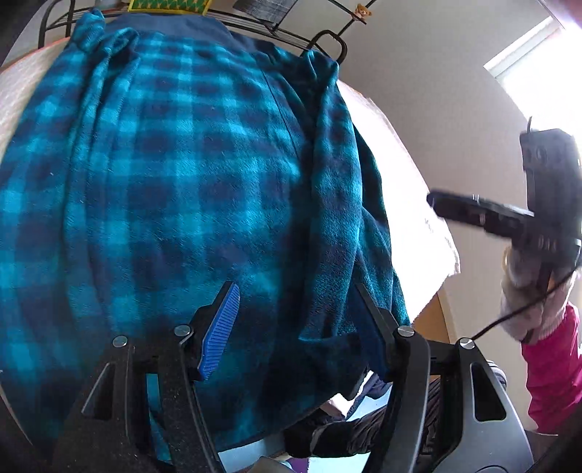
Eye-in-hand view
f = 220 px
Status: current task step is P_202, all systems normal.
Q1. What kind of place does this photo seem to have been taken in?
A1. Indoors, in a room with plain pale walls

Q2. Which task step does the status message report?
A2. The status message reports task step P_202.

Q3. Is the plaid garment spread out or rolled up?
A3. Mostly spread out

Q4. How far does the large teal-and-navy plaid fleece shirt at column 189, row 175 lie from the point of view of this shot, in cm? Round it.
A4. 17 centimeters.

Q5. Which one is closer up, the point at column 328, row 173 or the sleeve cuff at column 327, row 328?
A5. The sleeve cuff at column 327, row 328.

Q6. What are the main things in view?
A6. Plaid garment, black grippers, gloved hand, pink sleeve, metal rails, cable

